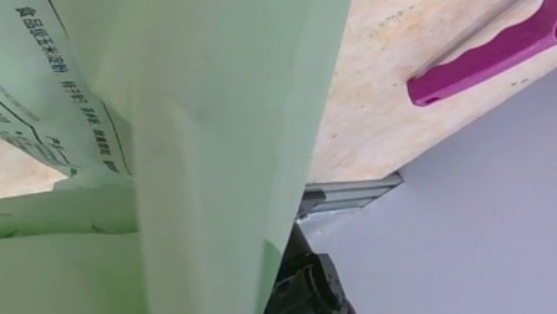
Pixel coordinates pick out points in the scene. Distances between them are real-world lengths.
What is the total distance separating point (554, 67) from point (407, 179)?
9.05 inches

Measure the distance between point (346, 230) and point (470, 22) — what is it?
53.5cm

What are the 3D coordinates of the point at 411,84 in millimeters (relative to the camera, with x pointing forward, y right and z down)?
(545, 105, -57)

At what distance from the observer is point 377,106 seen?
567 millimetres

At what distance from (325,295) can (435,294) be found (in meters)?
0.337

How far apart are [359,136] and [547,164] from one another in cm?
33.5

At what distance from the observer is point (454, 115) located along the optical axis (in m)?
0.737

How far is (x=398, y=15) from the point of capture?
1.368 ft

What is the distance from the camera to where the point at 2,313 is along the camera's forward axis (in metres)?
0.065

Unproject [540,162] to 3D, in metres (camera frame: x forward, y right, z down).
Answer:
(0.846, 0.318, 0.010)

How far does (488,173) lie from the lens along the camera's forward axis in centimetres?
87.7

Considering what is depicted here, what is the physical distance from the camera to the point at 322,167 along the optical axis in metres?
0.664

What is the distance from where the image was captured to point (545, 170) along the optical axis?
84.3 cm

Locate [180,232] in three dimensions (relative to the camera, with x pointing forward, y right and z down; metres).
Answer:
(0.075, -0.012, 0.009)

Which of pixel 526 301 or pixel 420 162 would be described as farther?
pixel 420 162

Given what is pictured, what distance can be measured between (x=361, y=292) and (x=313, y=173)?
37.2 centimetres

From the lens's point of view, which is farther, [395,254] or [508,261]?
[395,254]

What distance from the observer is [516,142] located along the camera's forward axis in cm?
86.1

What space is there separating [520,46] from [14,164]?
1.171 ft

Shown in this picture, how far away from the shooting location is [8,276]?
7.5cm
